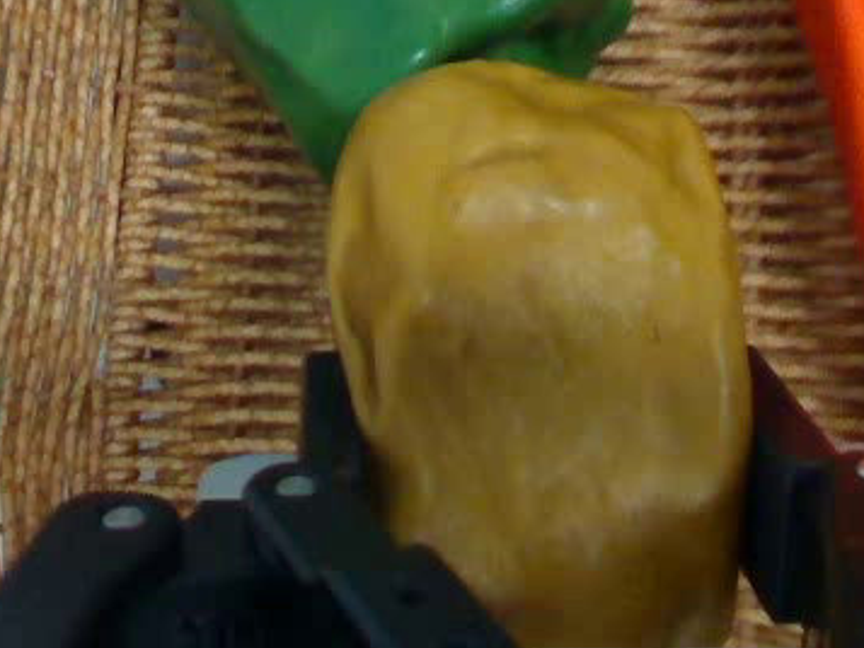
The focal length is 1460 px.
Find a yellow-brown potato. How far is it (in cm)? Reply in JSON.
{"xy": [538, 267], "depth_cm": 16.2}
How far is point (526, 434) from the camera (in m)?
0.162
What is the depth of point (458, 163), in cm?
16.9
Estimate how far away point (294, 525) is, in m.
0.135
